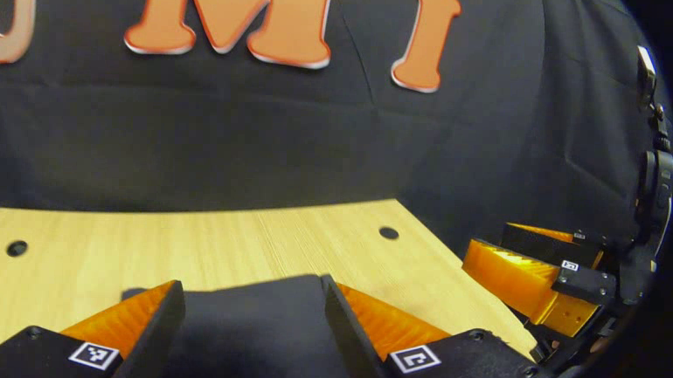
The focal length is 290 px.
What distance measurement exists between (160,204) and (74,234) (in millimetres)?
223

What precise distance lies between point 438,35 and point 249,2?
43.1 cm

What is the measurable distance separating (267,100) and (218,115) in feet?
0.346

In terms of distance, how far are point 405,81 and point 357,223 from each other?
0.415 metres

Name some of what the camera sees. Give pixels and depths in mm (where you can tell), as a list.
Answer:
- jeans (250,340)
- bench (224,243): 537 mm
- black cloth wall (224,130): 522 mm

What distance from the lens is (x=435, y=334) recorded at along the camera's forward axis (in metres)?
0.098

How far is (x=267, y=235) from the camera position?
1.976 ft

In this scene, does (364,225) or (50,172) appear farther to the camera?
(364,225)

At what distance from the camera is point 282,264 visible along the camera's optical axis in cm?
53.5

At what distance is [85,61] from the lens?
29.5 cm

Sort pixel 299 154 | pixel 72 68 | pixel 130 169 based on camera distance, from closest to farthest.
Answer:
1. pixel 72 68
2. pixel 130 169
3. pixel 299 154

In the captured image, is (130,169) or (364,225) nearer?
(130,169)

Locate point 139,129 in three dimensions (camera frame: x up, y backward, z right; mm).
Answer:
(131, -429, -373)

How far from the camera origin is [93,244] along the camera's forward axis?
0.388m

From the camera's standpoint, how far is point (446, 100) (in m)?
0.654

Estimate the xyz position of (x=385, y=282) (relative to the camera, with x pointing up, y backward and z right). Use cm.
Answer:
(-21.8, -55.2, 11.3)

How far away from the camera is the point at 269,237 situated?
1.972 ft

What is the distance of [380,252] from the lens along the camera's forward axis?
25.26 inches
